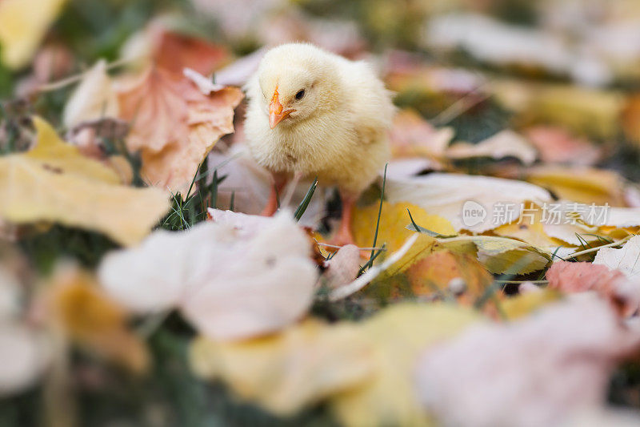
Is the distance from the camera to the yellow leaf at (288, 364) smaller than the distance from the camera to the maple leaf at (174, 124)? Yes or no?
Yes.

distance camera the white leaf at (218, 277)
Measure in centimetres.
The depth is 29.5 cm.

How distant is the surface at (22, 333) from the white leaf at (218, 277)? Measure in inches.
Looks like 2.7 in.

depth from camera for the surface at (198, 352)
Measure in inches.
I'd estimate 11.1 in.

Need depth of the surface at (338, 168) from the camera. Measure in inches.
The depth is 15.8 in.

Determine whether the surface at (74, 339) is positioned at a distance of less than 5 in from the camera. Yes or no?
No.

